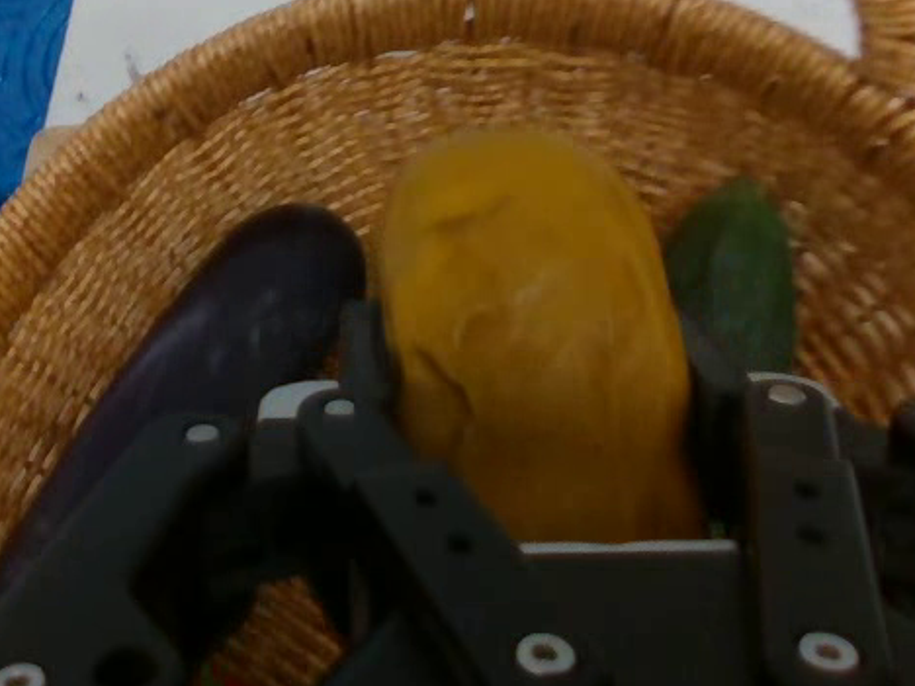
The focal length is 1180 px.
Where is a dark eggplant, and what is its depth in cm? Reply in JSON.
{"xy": [227, 346], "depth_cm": 28.4}
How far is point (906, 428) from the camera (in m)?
0.143
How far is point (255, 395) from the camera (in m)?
0.281
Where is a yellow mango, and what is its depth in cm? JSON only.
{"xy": [538, 325], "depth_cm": 16.2}
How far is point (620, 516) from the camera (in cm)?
15.7
